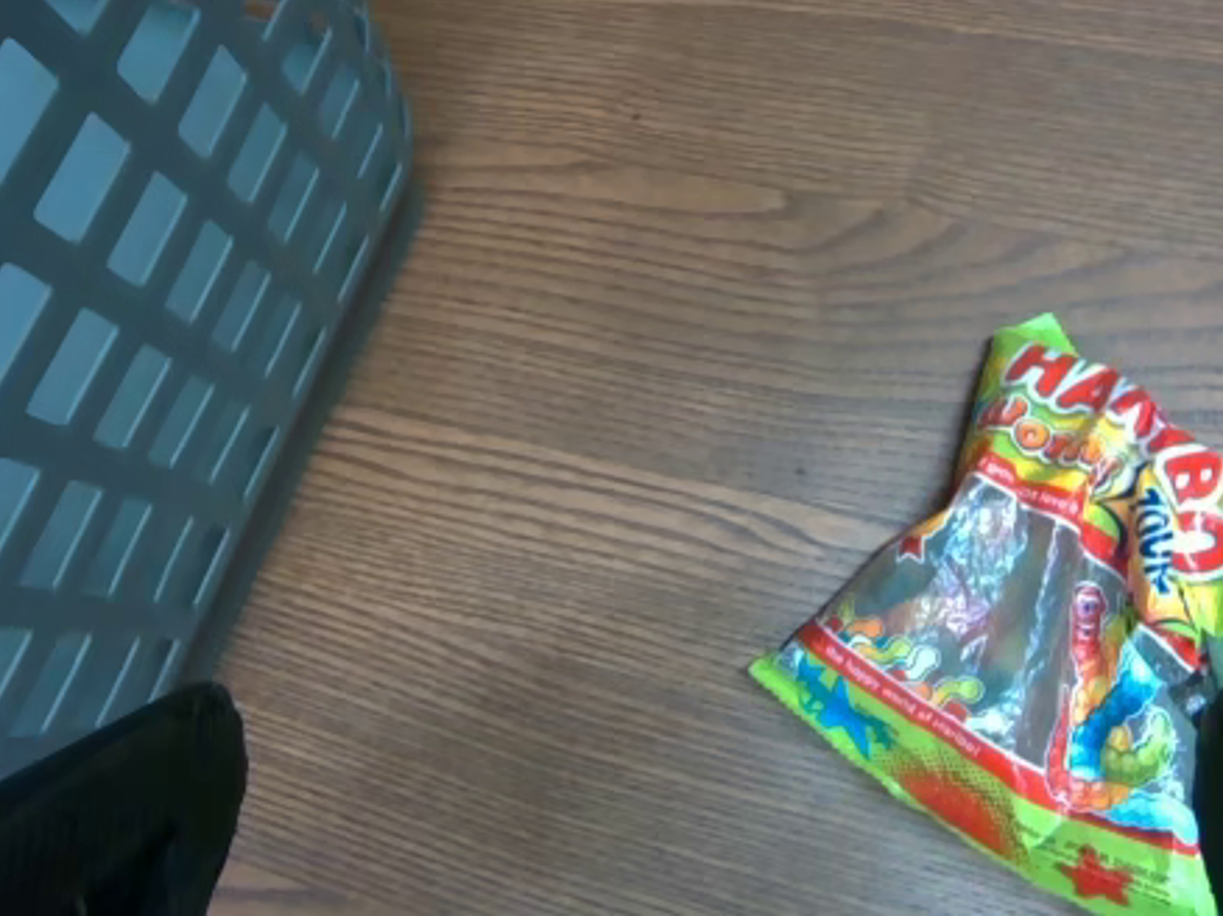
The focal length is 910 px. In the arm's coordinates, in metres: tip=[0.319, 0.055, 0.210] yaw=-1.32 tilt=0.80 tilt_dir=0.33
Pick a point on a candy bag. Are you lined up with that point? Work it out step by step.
Candy bag: at (992, 666)
Where the gripper would land if it went straight down: (755, 735)
Gap right in the image ≈ 0.070 m
Gap up in the image ≈ 0.020 m
Image right, in the arm's axes = (cos(yaw), sin(yaw)) = (cos(-1.32), sin(-1.32)) = (0.248, -0.969)
Image up, in the arm's axes = (-sin(yaw), cos(yaw)) = (0.969, 0.248)
Move = gap right × image right + gap up × image up = 0.070 × (0.248, -0.969) + 0.020 × (0.969, 0.248) = (0.037, -0.063) m
Goal = tip + move = (0.319, 0.055) + (0.037, -0.063) = (0.356, -0.008) m
Length of the move = √(0.037² + (-0.063)²) = 0.073 m
Lined up (within 0.02 m)? 0.073 ≥ 0.02, so no
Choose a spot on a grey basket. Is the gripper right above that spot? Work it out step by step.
Grey basket: at (110, 129)
Where the gripper would land if it went straight down: (755, 735)
Gap right in the image ≈ -0.137 m
Gap up in the image ≈ 0.124 m
Image right, in the arm's axes = (cos(yaw), sin(yaw)) = (cos(-1.32), sin(-1.32)) = (0.248, -0.969)
Image up, in the arm's axes = (-sin(yaw), cos(yaw)) = (0.969, 0.248)
Move = gap right × image right + gap up × image up = -0.137 × (0.248, -0.969) + 0.124 × (0.969, 0.248) = (0.086, 0.164) m
Goal = tip + move = (0.319, 0.055) + (0.086, 0.164) = (0.405, 0.219) m
Length of the move = √(0.086² + 0.164²) = 0.185 m
Lined up (within 0.02 m)? 0.185 ≥ 0.02, so no
